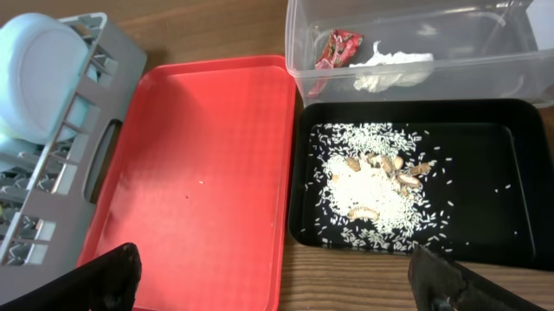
Report fingertip-to-black tray seen at (487, 132) range. Tell me briefly.
Approximately 37.3cm.
